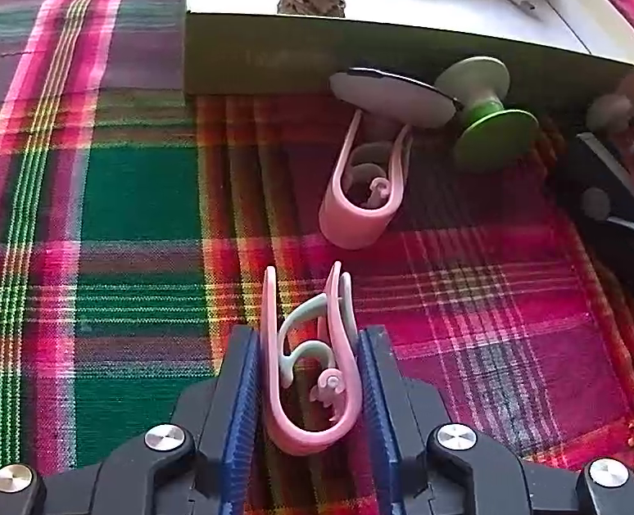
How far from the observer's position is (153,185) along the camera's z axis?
15.2cm

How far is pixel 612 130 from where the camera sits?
205 millimetres

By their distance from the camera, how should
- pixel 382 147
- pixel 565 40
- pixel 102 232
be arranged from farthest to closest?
1. pixel 565 40
2. pixel 382 147
3. pixel 102 232

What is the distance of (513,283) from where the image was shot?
16.0 centimetres

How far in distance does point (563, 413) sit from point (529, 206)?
0.262 feet

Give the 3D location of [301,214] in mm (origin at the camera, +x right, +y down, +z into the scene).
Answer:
(-5, -13, 158)

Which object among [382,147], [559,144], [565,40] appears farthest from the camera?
[565,40]

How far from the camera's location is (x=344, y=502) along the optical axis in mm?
116

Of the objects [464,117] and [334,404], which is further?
[464,117]

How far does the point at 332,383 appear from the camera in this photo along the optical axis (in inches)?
4.59

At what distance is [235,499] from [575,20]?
323mm

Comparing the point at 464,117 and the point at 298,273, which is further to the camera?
the point at 464,117

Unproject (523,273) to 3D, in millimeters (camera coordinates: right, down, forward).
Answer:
(70, 6, 163)

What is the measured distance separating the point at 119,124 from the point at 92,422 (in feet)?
0.331

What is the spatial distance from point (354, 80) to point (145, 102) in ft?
0.247

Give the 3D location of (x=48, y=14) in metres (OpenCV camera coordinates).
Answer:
(-0.122, -0.108, 0.186)

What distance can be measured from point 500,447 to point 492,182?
0.418 feet

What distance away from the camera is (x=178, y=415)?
0.284 ft

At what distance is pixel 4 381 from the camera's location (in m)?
0.112

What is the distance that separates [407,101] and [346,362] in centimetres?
8.6

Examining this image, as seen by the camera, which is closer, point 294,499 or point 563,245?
point 294,499

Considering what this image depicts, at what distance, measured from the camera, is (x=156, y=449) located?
0.247 ft

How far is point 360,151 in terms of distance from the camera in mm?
160
